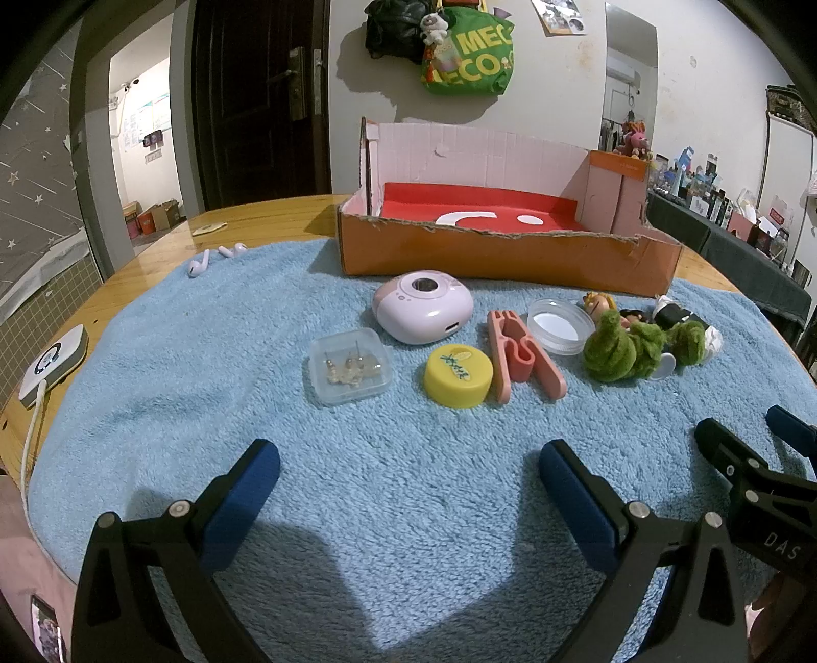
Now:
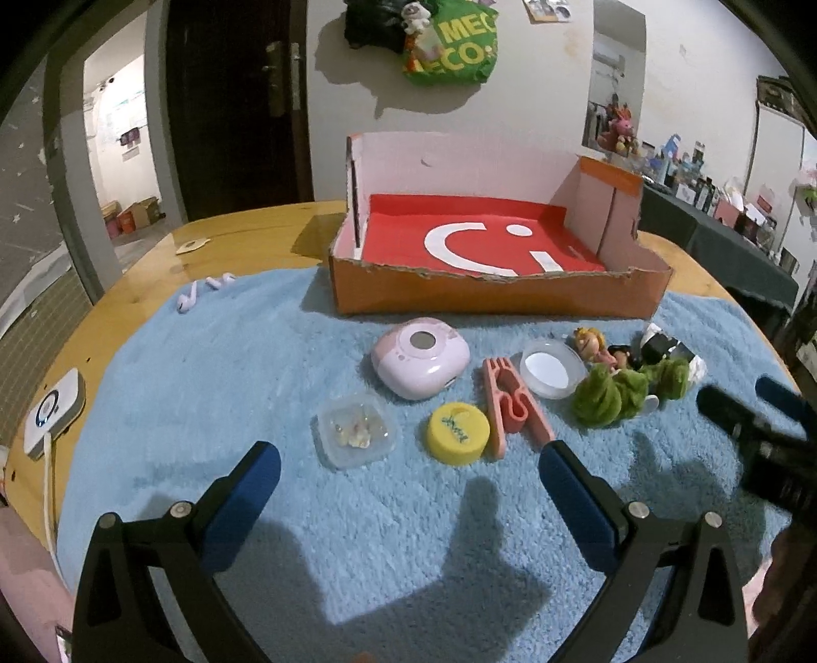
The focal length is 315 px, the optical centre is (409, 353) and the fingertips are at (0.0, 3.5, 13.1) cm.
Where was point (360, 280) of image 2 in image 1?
[367, 236]
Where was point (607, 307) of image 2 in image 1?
[616, 282]
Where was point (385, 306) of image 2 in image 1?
[391, 266]
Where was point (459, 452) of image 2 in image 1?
[458, 390]
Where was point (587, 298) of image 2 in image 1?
[596, 268]
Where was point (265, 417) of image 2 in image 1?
[257, 357]
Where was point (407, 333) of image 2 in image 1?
[409, 279]
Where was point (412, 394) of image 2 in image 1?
[412, 336]
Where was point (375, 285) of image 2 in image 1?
[381, 242]
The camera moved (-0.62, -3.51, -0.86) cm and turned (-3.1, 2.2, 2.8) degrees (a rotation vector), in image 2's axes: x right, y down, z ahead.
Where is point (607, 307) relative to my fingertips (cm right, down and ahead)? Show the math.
Same point in image 1: (616, 282)
Lens distortion: too large to triangulate
Depth by eye ≈ 19.9 cm
Right of the camera ≈ 14.7 cm
Down from the camera ≈ -3.4 cm
Offset = (right, down, depth) − fingertips = (14.7, -3.4, 19.9) − (0.0, 3.5, 13.1) = (14.7, -6.9, 6.8) cm
Is that point where the fingertips would close? no
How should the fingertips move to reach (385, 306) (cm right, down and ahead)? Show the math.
Same point in image 1: (391, 266)
Lens distortion: small
With the camera's turn undone = (391, 266) rotated by (3.1, -2.2, -2.8) degrees = (374, 248)
Shift in y = 248 − 306 = -58 px
Pixels from centre = 248 − 353 = -105 px
Depth = (focal length × move down − pixels from centre × move ahead) ÷ shift = (315 × (-3.51) − (-105) × (-0.86)) ÷ (-58) = (-1105.65 − 90.3) ÷ (-58) = -1195.95 ÷ (-58) = 20.6 cm
Right of the camera = (x − centre x) × depth ÷ focal length = (385 − 409) × 20.6 ÷ 315 = -1.6 cm
Down from the camera = (y − centre y) × depth ÷ focal length = (306 − 353) × 20.6 ÷ 315 = -3.1 cm
Offset = (right, down, depth) − fingertips = (-1.6, -3.1, 20.6) − (0.0, 3.5, 13.1) = (-1.6, -6.6, 7.5) cm
Is that point where the fingertips would close? no
